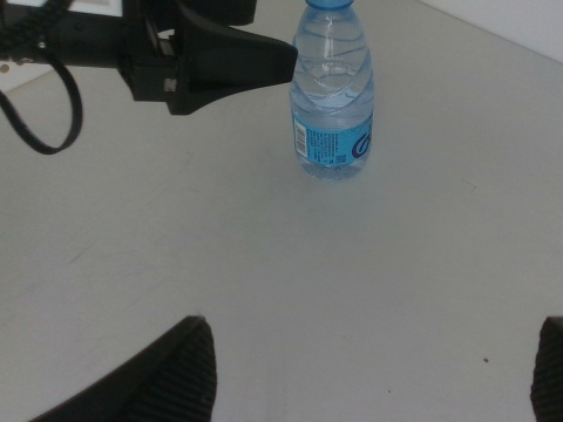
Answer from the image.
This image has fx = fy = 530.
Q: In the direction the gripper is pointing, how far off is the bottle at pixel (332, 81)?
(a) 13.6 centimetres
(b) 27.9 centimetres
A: b
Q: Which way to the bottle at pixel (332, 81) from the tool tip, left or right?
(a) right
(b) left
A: b
